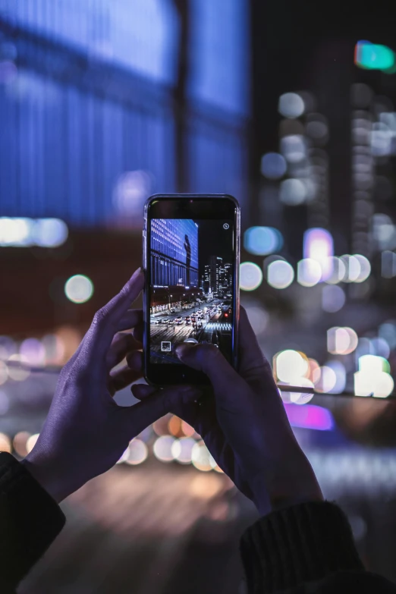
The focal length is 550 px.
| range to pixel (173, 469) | 54.3 centimetres. |
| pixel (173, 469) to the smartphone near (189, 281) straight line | 22.1 centimetres. |
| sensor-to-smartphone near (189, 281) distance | 41.8 centimetres. |
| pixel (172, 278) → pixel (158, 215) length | 4.9 centimetres. |
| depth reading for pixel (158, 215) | 41.3 centimetres. |
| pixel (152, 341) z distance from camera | 41.9 centimetres. |
